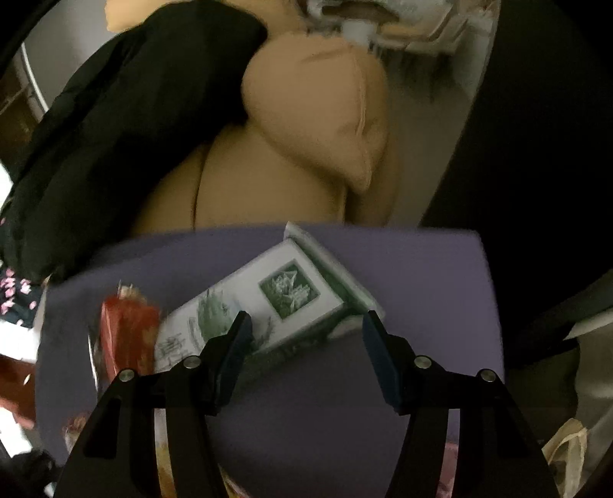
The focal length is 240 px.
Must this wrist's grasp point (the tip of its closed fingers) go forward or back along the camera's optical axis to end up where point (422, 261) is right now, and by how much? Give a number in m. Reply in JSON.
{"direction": "forward", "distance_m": 0.024}

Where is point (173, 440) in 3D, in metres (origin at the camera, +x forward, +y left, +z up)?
(0.040, 0.035, -0.047)

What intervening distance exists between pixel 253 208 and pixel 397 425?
22.2 cm

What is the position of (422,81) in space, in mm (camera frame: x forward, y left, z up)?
(1536, -1069, 1642)

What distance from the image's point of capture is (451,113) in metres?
1.272

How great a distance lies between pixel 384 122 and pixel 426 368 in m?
0.197

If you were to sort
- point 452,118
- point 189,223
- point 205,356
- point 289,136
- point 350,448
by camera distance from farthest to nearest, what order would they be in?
point 452,118 → point 189,223 → point 289,136 → point 350,448 → point 205,356

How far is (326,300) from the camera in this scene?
11.9cm

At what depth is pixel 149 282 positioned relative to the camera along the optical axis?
167mm

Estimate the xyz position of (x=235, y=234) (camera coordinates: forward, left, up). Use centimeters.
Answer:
(18.0, 5.7, 1.9)

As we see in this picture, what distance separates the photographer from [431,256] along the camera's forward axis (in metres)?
0.154

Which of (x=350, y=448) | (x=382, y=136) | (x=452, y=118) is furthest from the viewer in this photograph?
(x=452, y=118)

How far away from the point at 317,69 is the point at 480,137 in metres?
0.406

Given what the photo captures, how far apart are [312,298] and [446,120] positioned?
1766 millimetres

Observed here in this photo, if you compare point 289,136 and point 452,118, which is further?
point 452,118

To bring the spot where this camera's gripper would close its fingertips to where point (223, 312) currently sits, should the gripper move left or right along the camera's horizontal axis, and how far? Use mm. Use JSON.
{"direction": "left", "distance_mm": 48}

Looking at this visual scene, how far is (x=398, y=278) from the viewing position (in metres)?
0.150

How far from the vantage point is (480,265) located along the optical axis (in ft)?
0.482

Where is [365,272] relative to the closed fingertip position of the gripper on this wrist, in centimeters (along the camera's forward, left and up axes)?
(2.5, -3.7, 2.7)

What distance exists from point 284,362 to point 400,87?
214.7 cm

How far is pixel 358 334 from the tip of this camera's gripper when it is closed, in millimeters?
32

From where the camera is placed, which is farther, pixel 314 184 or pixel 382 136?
pixel 314 184

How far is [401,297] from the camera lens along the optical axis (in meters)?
0.144

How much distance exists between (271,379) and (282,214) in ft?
0.493

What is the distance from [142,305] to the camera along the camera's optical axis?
4.72 inches

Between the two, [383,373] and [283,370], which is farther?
[283,370]

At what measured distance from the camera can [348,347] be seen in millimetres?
133
